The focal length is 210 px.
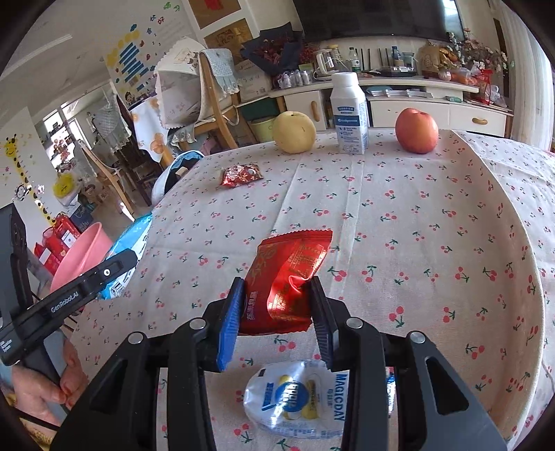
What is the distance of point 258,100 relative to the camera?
4.393ft

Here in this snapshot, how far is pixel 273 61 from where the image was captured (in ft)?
3.542

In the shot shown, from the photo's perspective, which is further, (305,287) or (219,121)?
(219,121)

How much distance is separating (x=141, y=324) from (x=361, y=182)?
0.329 m

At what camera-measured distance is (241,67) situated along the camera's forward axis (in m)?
1.260

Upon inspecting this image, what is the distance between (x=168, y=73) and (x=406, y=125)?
4.505 ft

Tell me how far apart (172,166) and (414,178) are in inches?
22.90

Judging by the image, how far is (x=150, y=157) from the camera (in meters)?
1.272

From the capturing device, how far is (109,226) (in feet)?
5.850

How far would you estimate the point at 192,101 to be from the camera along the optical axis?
1193mm

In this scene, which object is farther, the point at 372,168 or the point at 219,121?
the point at 219,121

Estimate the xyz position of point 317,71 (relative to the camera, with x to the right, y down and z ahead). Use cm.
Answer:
(25.1, -102.7, 109.8)

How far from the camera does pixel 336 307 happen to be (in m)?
0.086

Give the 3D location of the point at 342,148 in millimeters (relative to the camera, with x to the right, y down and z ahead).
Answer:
(107, -136, 330)

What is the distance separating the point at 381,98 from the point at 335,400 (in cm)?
142.4

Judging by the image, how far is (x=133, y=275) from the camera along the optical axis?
0.263 meters

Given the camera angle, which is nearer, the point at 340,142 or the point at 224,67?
the point at 340,142

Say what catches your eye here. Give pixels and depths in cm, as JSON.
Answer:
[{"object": "red snack packet", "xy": [288, 274], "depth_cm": 10.8}, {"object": "red apple", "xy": [416, 130], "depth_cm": 25.2}, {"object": "white milk bottle", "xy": [349, 113], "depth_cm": 27.6}, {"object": "yellow pear", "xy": [294, 133], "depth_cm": 34.1}, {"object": "cherry-print cloth", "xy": [416, 243], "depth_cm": 17.5}]
